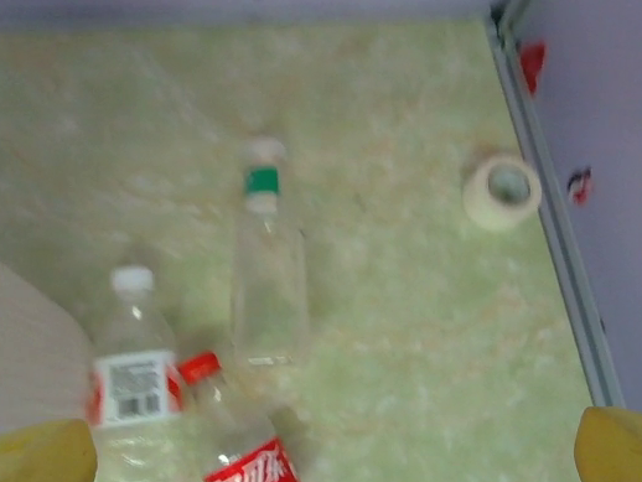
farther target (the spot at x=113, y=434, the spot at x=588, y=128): The spot at x=588, y=128
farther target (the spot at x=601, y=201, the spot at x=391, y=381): The spot at x=601, y=201
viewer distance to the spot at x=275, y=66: 0.520 meters
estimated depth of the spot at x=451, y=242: 0.475 meters
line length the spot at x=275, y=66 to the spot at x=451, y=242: 0.263 meters
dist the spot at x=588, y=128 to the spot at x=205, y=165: 0.401 meters
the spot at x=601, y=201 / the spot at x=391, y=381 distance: 0.294 meters
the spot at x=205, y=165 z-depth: 0.473 meters
